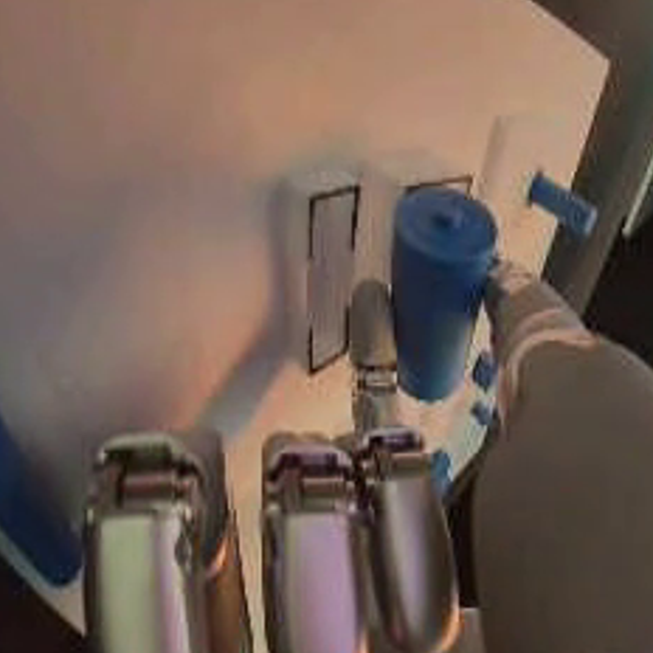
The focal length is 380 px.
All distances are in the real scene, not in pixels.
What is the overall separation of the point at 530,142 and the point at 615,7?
0.135 m

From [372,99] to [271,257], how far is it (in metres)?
0.053

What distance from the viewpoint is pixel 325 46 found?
0.340 feet

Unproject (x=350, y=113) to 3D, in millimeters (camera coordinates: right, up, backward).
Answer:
(5, 55, -119)

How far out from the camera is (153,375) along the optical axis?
0.112 meters

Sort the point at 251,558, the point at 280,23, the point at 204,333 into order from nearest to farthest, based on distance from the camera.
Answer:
the point at 280,23, the point at 204,333, the point at 251,558

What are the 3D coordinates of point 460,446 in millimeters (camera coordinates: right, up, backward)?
(137, -100, -367)

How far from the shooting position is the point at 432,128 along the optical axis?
144 mm

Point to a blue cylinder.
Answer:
[440,280]

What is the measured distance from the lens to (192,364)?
0.121m

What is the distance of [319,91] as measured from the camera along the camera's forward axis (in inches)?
4.32

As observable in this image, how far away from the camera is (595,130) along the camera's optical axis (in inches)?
10.14

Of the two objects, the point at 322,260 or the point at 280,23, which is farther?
the point at 322,260

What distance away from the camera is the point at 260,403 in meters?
0.148

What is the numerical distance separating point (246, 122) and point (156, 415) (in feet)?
0.241

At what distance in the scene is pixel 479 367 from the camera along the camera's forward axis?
271 millimetres

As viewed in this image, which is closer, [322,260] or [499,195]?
[322,260]
